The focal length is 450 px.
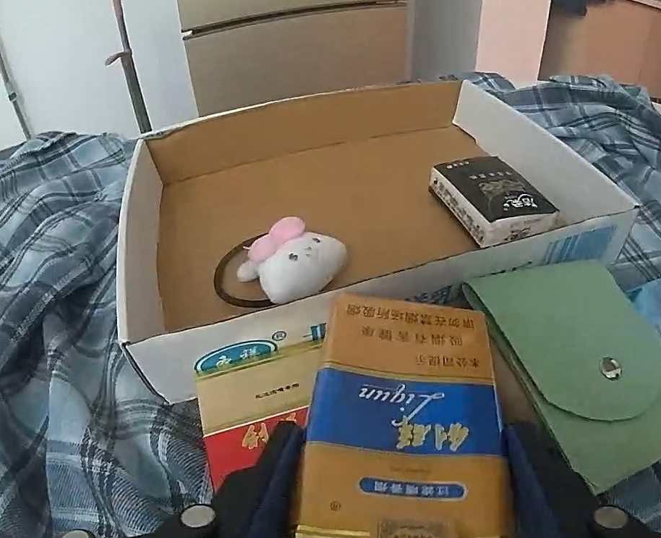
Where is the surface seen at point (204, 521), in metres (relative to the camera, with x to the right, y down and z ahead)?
(-0.026, 0.047, 0.073)

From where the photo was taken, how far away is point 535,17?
3.498 ft

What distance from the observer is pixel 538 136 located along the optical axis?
24.8 centimetres

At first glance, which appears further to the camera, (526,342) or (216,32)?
(216,32)

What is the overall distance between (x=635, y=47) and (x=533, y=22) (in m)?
0.458

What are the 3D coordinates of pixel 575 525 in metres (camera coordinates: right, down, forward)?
(0.044, 0.047, 0.062)

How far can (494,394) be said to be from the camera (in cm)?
11.5

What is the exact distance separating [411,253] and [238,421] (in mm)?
127

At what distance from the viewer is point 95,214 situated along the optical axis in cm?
27.1

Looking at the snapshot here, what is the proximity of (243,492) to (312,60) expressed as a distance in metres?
1.039

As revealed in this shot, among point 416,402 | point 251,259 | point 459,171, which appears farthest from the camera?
point 459,171

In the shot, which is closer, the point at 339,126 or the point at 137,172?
the point at 137,172

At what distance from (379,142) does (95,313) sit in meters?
0.221

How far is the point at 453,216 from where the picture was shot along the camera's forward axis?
0.245 m

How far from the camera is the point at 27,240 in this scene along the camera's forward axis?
23.7cm

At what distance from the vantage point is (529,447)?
9.1cm

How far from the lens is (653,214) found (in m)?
0.240

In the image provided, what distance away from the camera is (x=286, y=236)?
19.8 cm

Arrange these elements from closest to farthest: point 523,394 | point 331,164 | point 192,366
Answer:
point 523,394
point 192,366
point 331,164

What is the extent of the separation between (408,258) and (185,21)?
90.8cm

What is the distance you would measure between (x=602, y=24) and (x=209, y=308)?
58.49 inches

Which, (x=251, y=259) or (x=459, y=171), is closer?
(x=251, y=259)

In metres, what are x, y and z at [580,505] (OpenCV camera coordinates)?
(0.047, 0.046, 0.067)
